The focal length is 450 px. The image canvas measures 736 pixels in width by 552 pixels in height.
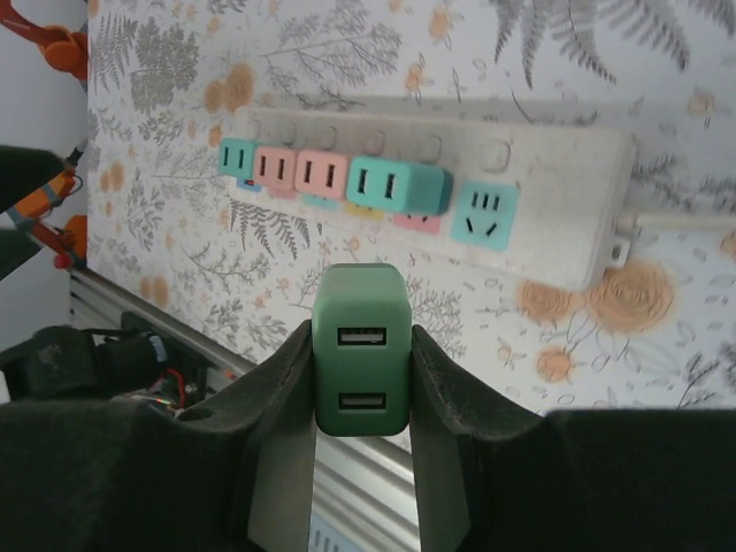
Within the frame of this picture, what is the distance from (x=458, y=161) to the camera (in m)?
0.253

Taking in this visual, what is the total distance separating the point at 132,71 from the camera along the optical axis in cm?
55.1

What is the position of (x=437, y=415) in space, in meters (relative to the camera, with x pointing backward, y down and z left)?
(-0.075, 0.024, -0.011)

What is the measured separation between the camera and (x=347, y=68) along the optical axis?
336mm

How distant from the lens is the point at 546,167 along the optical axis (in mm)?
223

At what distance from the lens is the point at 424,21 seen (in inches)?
11.53

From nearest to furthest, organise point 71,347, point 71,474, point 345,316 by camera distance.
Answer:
point 71,474
point 345,316
point 71,347

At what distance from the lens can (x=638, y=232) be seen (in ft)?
0.742

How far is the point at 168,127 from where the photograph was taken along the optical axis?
1.666 feet

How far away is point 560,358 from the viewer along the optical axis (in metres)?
0.255

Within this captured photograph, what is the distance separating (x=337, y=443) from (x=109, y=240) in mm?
466

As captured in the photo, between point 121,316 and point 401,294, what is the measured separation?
59.6 cm

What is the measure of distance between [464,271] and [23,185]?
285mm

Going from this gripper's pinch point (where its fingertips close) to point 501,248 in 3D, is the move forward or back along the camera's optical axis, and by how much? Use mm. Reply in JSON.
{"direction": "forward", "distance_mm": 91}

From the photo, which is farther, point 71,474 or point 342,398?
point 342,398

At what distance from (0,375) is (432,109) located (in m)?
0.457

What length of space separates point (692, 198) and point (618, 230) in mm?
34

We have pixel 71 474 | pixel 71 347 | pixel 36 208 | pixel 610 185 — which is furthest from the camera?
pixel 36 208

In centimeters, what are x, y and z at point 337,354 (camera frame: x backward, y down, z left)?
(-11.4, 2.0, 0.8)

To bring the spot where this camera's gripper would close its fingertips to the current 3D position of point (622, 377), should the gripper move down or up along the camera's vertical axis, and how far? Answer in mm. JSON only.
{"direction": "down", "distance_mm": 35}

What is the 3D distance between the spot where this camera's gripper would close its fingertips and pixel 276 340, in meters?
0.281

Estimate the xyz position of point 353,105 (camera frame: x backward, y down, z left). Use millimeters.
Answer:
(-336, -126, 12)

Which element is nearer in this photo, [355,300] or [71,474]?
[71,474]

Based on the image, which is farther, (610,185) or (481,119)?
(481,119)

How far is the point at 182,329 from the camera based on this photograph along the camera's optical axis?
0.524 metres

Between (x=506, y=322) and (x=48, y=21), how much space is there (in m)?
0.773

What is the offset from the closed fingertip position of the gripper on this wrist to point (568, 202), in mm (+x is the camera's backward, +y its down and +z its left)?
(-68, -53, -97)
